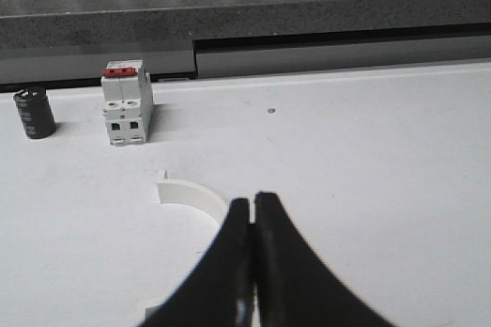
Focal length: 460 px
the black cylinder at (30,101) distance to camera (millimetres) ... 460
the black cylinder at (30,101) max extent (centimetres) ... 5
